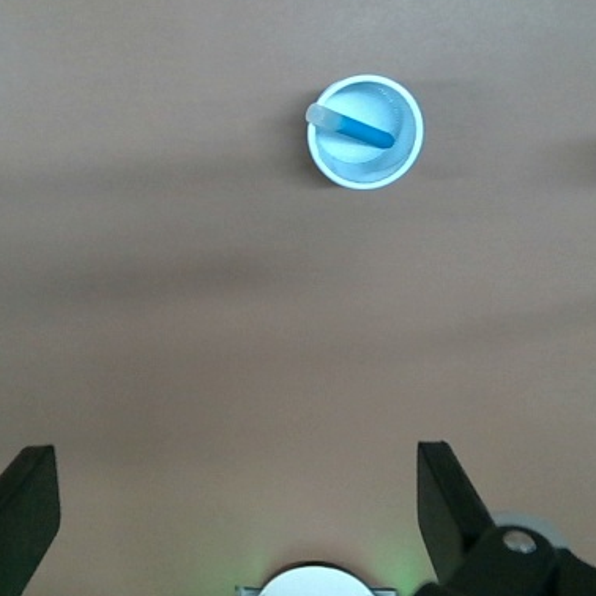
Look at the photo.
The horizontal offset in the image from the tool tip to the pale blue cup seen at (365,171) is 3.6 in right.
Along the camera's viewing axis, the pale blue cup seen at (365,171) is 21.0 in out.
According to the wrist camera, the pale blue cup seen at (365,171) sits relative to the claw's center line at 2.7 in up.
